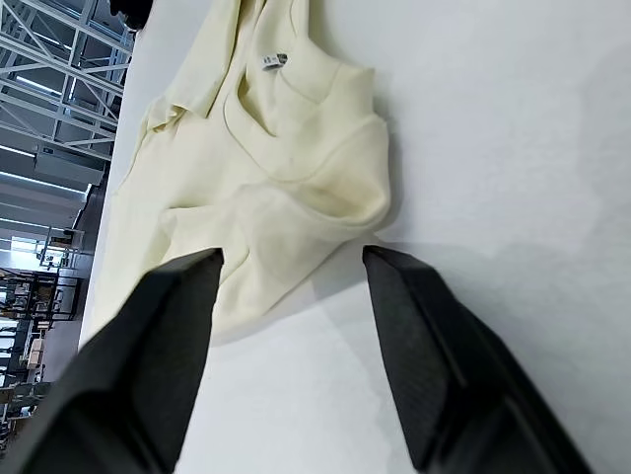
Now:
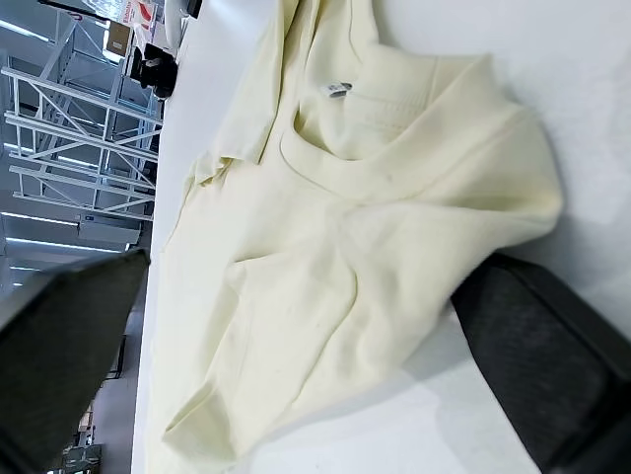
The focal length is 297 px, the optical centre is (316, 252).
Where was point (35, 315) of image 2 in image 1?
on the gripper
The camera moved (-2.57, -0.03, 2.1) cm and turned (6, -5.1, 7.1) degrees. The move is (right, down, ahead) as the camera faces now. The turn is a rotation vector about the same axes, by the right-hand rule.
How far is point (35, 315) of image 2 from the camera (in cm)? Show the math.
Same point in image 1: it moves with the camera, so can't triangulate
Depth ≈ 5.7 cm
